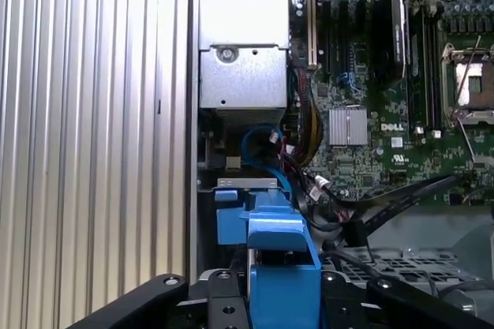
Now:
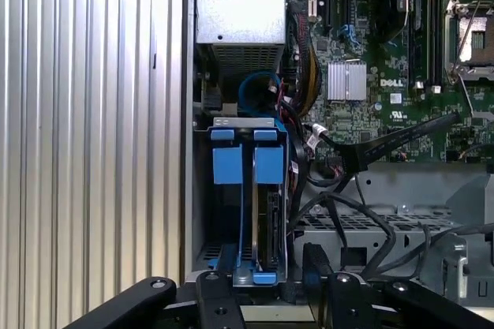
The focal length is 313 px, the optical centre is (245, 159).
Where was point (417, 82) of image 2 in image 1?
[418, 127]
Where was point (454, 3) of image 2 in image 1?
[449, 50]
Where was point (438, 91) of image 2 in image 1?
[438, 135]
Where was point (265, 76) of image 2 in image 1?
[267, 130]
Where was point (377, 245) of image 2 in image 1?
hidden
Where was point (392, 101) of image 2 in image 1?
[393, 145]
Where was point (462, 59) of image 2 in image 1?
[461, 103]
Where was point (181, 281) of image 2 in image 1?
hidden
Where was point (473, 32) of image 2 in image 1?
[469, 77]
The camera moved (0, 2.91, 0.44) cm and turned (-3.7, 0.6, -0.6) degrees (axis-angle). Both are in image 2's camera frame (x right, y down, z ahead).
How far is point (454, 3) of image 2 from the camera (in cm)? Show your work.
In image 1: (449, 50)
Lens distortion: small
Without the rotation = (449, 50) rotated by (3.7, -0.6, 0.6) degrees = (451, 30)
Parallax in y = 30 - 3 = 27 px
Pixels from centre = 30 - 159 = -129 px
Depth = (focal length × move down - pixels from centre × move ahead) / parallax = (313 × 2.91 - (-129) × 0.44) / 27 = (910.83 - (-56.76)) / 27 = 967.59 / 27 = 35.8 cm
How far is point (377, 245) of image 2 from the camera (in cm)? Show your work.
In image 1: hidden, so can't triangulate
Depth by eye ≈ 28.5 cm
